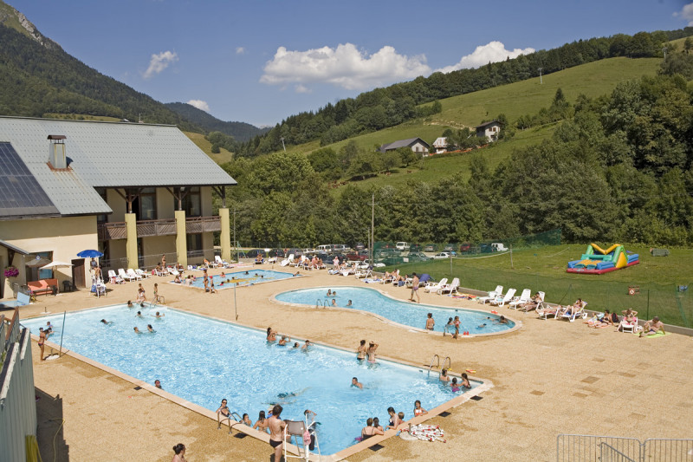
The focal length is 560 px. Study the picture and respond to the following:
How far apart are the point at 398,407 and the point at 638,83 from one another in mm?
59825

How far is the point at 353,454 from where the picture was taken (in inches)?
447

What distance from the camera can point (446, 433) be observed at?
39.8 ft

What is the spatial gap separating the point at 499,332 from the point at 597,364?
4722 millimetres

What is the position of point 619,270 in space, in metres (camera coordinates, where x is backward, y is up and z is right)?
(-34.44, -2.41, 16.91)

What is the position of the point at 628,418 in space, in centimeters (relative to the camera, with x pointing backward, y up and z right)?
(-1266, -426, 641)

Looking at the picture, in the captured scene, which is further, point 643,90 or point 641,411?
point 643,90

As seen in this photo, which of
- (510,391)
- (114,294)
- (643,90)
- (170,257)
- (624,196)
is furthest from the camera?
(643,90)

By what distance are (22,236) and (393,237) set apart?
30.6m

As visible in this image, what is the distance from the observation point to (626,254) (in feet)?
117

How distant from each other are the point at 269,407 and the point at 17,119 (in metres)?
30.8

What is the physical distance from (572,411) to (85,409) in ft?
39.2

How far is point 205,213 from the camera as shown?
41.9 m

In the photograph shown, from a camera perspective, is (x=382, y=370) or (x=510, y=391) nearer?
(x=510, y=391)

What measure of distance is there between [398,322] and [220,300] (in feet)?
31.0

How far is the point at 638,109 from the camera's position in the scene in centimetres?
5734

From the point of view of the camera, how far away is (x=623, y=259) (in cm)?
3466

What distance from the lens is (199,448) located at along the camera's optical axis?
38.3ft

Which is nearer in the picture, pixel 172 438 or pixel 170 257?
pixel 172 438

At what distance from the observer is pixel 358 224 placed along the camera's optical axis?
5053 cm

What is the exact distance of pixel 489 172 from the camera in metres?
68.7

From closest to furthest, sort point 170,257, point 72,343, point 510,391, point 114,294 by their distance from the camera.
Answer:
point 510,391
point 72,343
point 114,294
point 170,257

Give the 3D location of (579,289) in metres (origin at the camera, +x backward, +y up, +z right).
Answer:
(-25.86, -2.74, 10.81)
